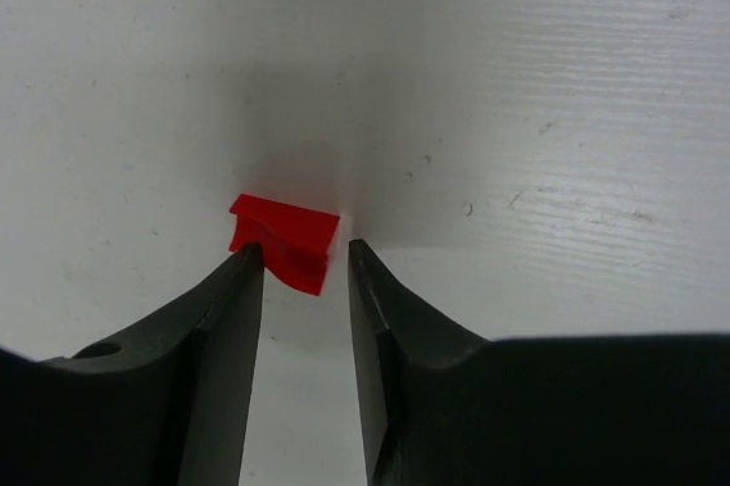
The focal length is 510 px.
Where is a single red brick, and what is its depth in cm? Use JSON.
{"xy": [285, 237], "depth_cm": 14.6}
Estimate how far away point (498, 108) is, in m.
0.12
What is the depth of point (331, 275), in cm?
16.3
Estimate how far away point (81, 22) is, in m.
0.14
